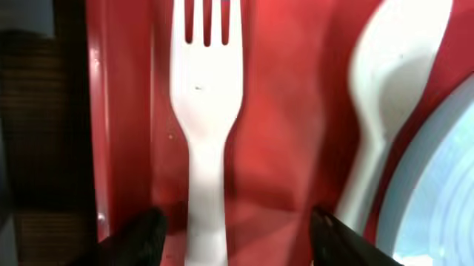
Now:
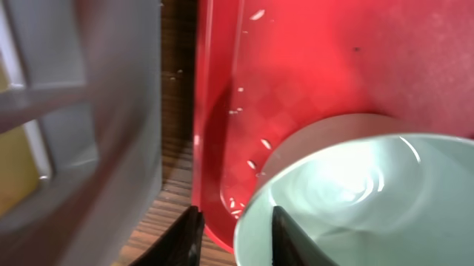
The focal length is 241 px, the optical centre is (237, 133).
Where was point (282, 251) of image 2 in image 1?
on the gripper
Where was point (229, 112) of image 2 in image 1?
out of view
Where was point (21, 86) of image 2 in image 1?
out of view
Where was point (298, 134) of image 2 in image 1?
out of view
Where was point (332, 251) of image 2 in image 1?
out of view
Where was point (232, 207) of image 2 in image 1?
out of view
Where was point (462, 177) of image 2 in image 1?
out of view
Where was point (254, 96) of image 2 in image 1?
out of view
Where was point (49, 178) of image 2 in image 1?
out of view
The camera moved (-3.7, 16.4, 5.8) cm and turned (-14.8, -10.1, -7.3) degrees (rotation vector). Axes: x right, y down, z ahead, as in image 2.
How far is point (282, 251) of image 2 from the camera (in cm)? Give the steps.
Same point in image 1: it moves with the camera, so can't triangulate
Depth ≈ 7.1 cm
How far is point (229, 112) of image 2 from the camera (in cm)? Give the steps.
Same point in image 1: out of view, so can't triangulate
Depth ≈ 12.7 cm
